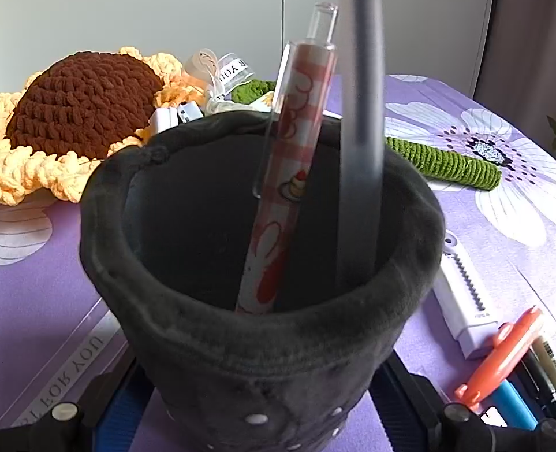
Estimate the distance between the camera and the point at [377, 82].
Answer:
6.2 centimetres or so.
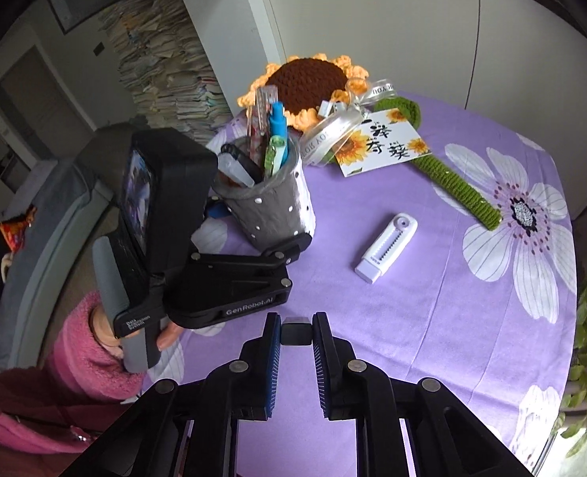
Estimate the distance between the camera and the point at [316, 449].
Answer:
14.1 centimetres or so.
